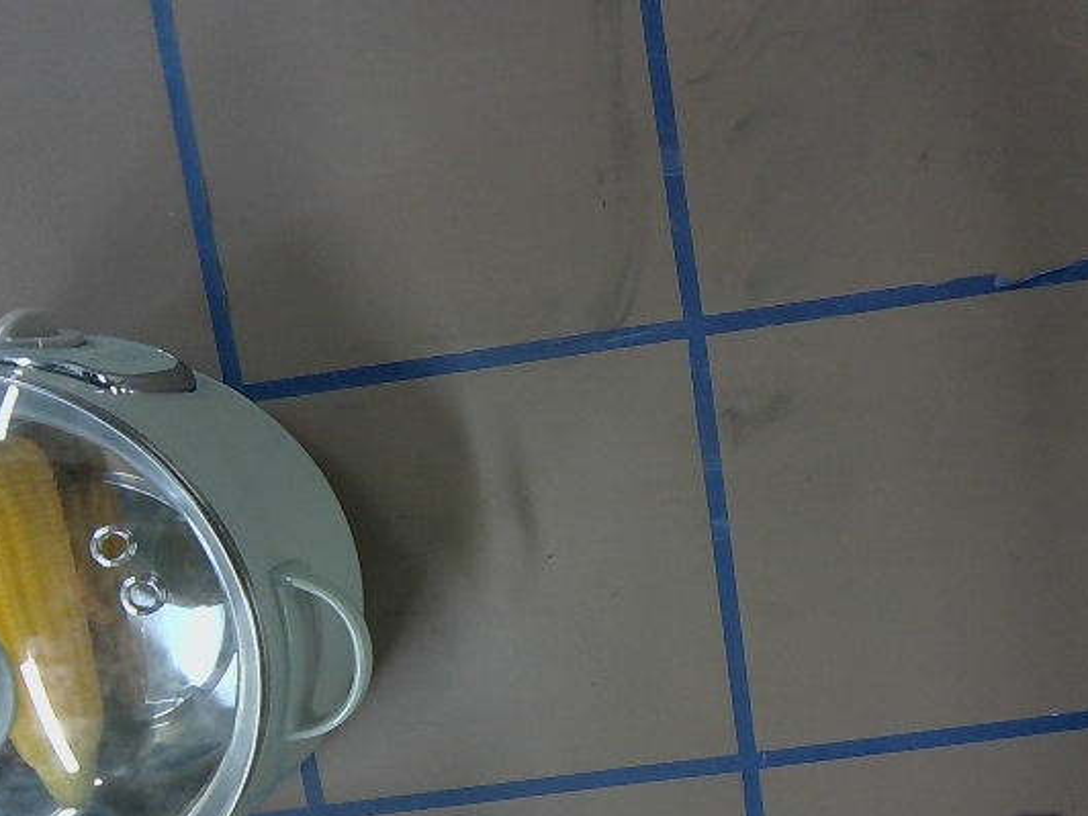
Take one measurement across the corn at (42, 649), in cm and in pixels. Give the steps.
True size ≈ 16.8 cm
Endpoints: (2, 440), (72, 806)
Apparent size = √((72 − 2)² + (806 − 440)²) = 373 px
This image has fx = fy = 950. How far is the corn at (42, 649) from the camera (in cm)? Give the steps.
Depth = focal length × true size ÷ apparent size = 950 × 16.8 ÷ 373 = 42.8 cm
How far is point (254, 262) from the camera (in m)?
0.489
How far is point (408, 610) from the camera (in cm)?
51.6
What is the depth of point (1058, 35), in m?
0.461
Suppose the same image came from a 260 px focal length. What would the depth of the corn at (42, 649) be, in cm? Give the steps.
Depth = focal length × true size ÷ apparent size = 260 × 16.8 ÷ 373 = 11.7 cm
